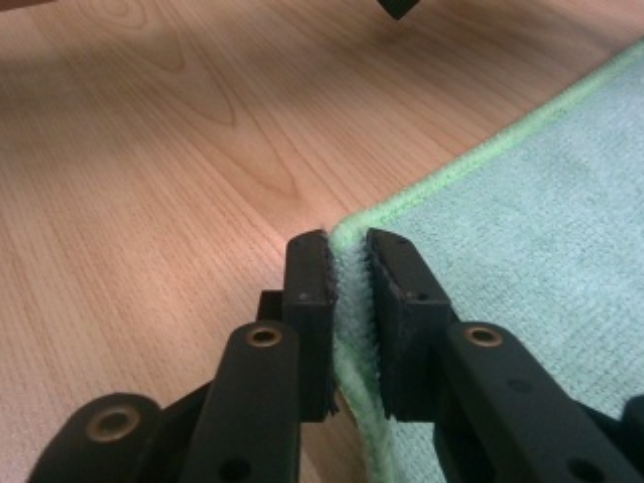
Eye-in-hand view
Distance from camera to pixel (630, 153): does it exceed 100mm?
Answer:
Yes.
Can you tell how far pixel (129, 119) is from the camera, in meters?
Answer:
0.156m.
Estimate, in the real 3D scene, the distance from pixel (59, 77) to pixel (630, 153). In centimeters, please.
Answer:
21.5cm.
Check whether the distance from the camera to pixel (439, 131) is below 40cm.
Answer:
Yes.
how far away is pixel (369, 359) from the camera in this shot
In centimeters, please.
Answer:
8.8cm.
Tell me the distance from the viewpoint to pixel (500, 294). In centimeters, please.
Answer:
10.6cm.
